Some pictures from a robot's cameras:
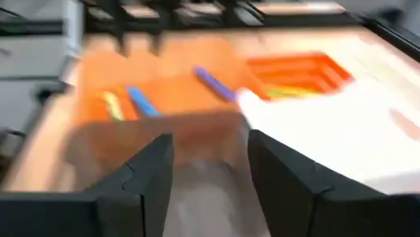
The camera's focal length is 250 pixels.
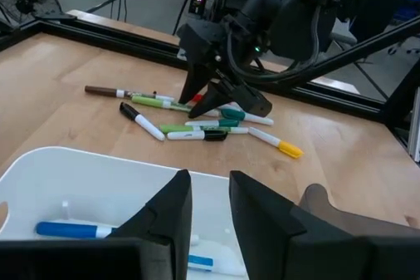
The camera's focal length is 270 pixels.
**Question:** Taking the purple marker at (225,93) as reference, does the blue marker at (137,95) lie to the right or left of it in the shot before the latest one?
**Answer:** left

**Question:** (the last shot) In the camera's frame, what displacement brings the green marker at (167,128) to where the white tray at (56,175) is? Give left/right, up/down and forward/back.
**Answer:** left: 75 mm; down: 38 mm; back: 161 mm

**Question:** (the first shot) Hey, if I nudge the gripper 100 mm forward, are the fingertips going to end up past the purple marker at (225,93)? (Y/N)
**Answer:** N

